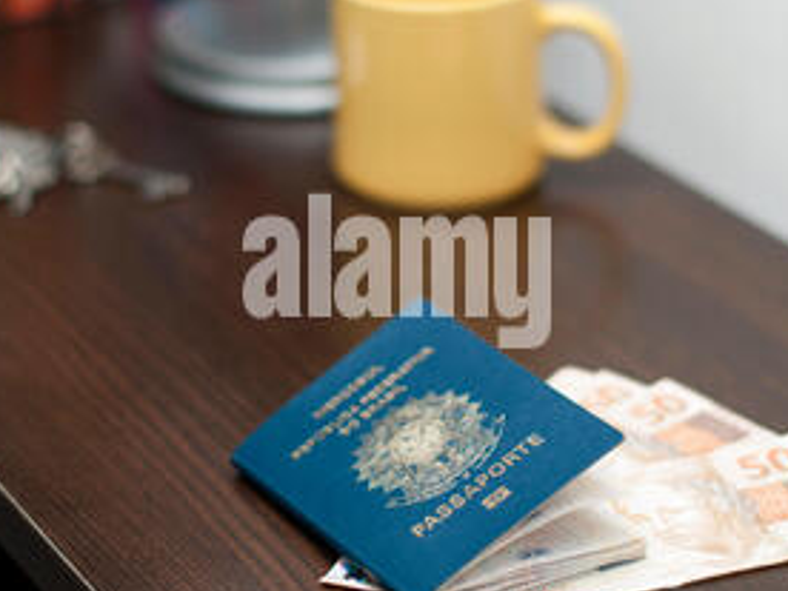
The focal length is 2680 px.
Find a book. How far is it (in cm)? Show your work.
Location: (438, 466)
Edge pixels: (272, 415), (640, 541)
Size in pixels = √((640 - 272)² + (541 - 415)²) = 389 px
Real size ≈ 11.3 cm
Distance = focal length × real size / size in pixels = 2680 × 11.3 / 389 = 77.9 cm
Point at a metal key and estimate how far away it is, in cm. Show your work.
Location: (112, 167)
Edge pixels: (58, 144), (184, 192)
Size in pixels = √((184 - 58)² + (192 - 144)²) = 135 px
Real size ≈ 4.8 cm
Distance = focal length × real size / size in pixels = 2680 × 4.8 / 135 = 95.3 cm
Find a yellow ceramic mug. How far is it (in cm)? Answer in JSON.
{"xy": [452, 69], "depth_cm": 89.3}
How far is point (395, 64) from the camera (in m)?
0.896
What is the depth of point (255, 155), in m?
0.967
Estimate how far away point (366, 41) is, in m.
0.898
